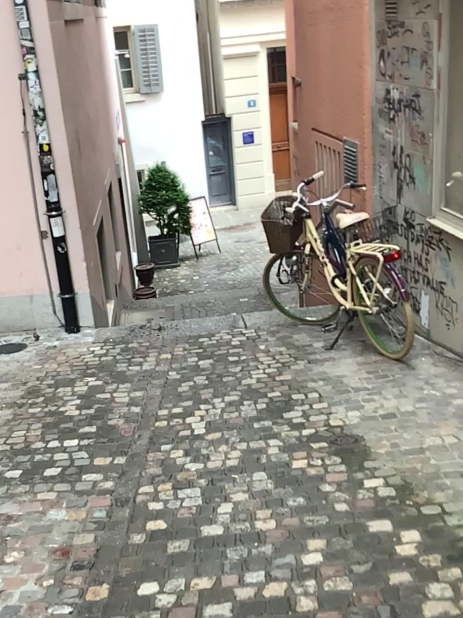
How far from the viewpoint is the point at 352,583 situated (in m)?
2.98

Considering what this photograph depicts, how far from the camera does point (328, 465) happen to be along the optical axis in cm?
403

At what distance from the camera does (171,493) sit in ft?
12.8

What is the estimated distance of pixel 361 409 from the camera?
4703mm

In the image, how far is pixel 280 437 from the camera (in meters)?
4.45

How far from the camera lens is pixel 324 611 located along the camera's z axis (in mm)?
2819

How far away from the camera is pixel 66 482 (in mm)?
4112
